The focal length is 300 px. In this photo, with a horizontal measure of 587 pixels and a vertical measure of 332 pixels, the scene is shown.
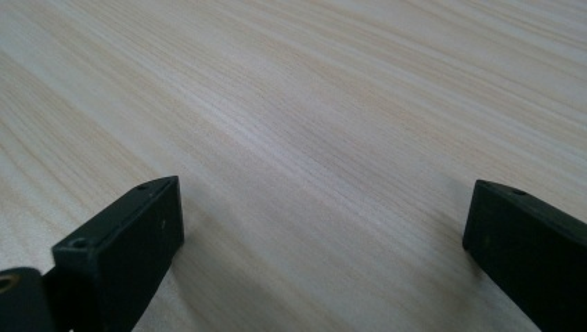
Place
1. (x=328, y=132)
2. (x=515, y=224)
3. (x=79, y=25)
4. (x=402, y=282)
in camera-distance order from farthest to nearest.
(x=79, y=25) → (x=328, y=132) → (x=402, y=282) → (x=515, y=224)

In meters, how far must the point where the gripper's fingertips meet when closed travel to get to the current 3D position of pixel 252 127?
0.033

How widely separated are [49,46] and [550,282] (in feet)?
0.657

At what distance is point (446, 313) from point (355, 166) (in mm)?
53

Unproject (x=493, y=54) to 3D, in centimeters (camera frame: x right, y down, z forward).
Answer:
(9.2, -5.1, 13.7)

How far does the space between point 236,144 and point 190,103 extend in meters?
0.029

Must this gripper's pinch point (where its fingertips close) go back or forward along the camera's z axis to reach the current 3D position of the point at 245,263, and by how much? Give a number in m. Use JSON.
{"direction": "back", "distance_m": 0.018}

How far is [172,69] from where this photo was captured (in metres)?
0.132

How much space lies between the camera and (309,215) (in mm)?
102

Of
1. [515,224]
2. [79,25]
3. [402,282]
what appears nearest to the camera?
[515,224]

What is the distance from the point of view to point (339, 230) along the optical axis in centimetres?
9.9

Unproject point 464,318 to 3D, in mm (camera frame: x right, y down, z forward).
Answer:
(50, 45, 87)

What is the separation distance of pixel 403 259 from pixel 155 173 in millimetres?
90

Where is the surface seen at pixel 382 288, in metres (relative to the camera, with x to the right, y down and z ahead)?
(0.027, 0.037, 0.091)

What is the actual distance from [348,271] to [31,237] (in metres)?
0.103

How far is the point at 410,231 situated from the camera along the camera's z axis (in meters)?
0.099

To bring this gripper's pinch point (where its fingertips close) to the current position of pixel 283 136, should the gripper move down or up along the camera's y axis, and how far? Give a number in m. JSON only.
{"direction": "up", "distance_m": 0.018}

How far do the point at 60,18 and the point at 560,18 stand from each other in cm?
24.7

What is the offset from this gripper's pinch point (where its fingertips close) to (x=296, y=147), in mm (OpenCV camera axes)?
(-7, -14, 1)

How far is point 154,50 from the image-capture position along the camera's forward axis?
13.8 centimetres

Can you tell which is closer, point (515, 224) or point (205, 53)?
point (515, 224)

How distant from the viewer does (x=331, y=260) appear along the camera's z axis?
0.310ft

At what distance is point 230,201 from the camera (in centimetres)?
10.4

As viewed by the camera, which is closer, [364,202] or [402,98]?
[364,202]

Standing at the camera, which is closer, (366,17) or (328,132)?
(328,132)

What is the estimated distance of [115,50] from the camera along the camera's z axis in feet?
0.452

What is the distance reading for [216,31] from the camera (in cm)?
14.3
